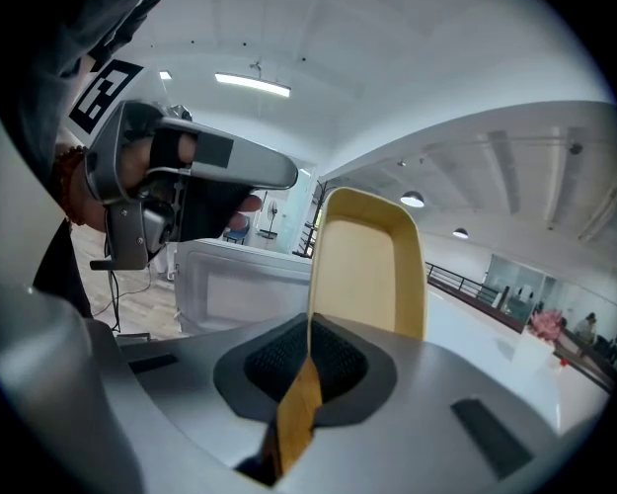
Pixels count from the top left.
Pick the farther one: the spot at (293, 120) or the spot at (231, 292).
the spot at (293, 120)
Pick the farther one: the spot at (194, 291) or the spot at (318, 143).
the spot at (318, 143)
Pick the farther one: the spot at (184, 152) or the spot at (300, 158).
the spot at (300, 158)
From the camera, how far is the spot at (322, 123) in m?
around 2.78 m
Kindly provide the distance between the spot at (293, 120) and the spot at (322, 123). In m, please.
around 0.66 m
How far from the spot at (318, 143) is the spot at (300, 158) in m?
around 0.56 m
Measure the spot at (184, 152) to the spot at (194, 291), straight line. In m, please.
around 0.28 m
